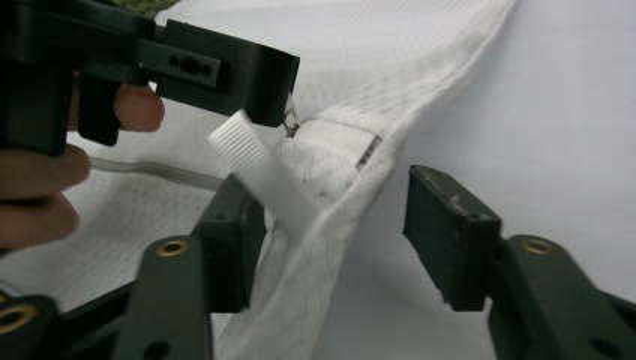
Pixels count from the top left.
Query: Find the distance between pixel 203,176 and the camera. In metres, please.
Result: I'd say 0.197 metres.
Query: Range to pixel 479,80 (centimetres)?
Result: About 19.3 centimetres.
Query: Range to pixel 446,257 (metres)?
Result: Maybe 0.079 metres.
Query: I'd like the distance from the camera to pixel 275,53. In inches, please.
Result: Around 3.7 inches.
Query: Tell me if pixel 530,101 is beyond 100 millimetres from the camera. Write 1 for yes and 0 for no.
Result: 1
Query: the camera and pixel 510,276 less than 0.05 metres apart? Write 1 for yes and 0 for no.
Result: 0
